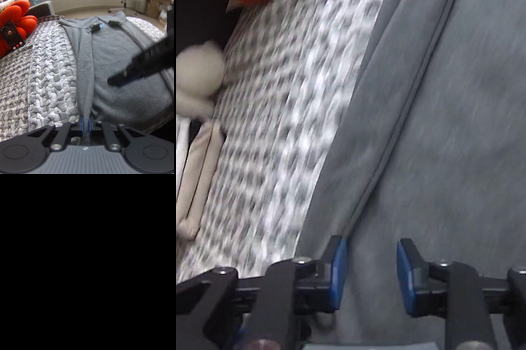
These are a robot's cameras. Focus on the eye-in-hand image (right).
Looking through the camera, the pale soft toy near (195,78) is about 58.4 cm away.
Along the camera's viewing axis, the spot at (471,26) is 18.0 cm out.
In camera coordinates, the spot at (364,75) has a depth of 24.4 cm.
